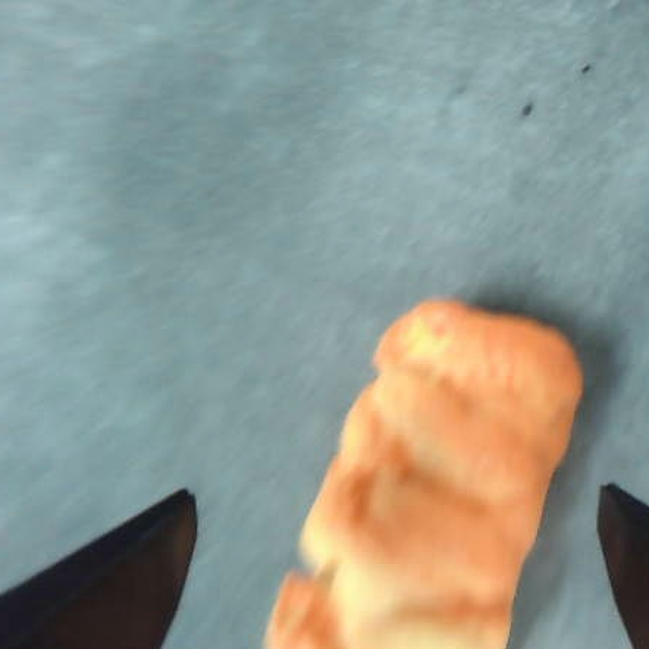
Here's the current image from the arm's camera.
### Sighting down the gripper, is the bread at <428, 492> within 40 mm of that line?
yes

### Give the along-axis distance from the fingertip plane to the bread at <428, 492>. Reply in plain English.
It's 33 mm.

